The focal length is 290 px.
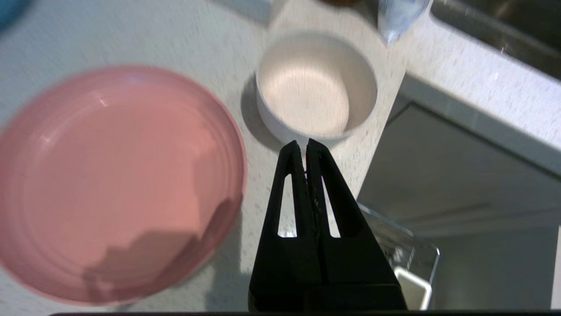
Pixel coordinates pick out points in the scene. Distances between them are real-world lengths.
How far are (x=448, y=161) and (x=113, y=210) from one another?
47.7 centimetres

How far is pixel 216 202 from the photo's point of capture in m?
0.252

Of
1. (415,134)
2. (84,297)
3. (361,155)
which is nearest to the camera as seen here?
(84,297)

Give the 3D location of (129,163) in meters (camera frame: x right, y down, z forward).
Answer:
(-0.134, 0.001, 0.254)

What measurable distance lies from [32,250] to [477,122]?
478 millimetres

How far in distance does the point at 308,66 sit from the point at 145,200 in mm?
211

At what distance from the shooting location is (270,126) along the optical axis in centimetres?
26.3

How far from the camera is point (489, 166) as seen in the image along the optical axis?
42.7 cm

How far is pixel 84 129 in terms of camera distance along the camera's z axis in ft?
0.836

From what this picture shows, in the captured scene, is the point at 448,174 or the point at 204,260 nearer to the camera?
the point at 204,260

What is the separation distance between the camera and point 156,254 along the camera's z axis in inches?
9.29

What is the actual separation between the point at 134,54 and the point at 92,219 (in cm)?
16.7

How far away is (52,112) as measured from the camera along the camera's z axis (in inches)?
9.82

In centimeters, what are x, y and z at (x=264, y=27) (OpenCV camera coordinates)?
(-1.7, -15.0, 31.9)

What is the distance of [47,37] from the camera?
28.5 centimetres

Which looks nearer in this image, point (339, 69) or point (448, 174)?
point (339, 69)

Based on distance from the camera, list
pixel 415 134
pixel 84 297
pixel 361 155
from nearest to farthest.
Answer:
1. pixel 84 297
2. pixel 361 155
3. pixel 415 134

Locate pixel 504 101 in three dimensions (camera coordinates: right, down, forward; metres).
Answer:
(0.265, -0.071, 0.333)

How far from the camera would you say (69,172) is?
243 mm

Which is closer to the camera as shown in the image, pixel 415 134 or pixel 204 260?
pixel 204 260

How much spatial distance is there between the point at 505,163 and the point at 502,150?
0.115 ft

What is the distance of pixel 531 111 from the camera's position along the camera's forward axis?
0.334 m

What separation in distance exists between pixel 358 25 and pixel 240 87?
164 mm
